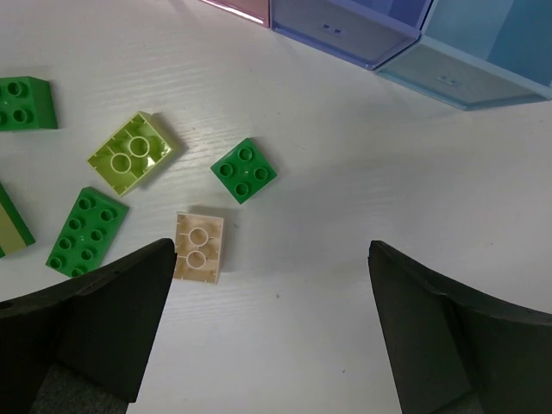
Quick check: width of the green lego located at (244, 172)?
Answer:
3.0 cm.
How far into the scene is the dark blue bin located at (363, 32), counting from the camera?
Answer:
17.4 cm.
